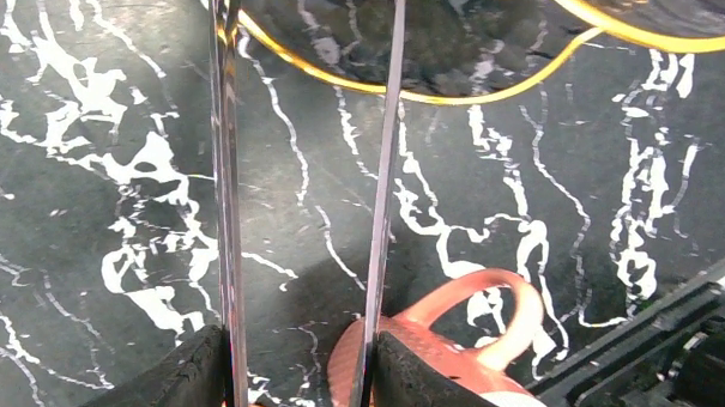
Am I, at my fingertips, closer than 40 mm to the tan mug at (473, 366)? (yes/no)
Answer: No
